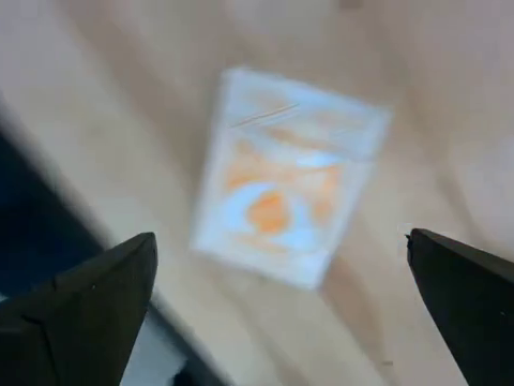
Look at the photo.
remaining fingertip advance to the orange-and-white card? Roughly 48 mm ahead of the tips.
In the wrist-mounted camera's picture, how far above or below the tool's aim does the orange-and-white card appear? Move 8 mm up.
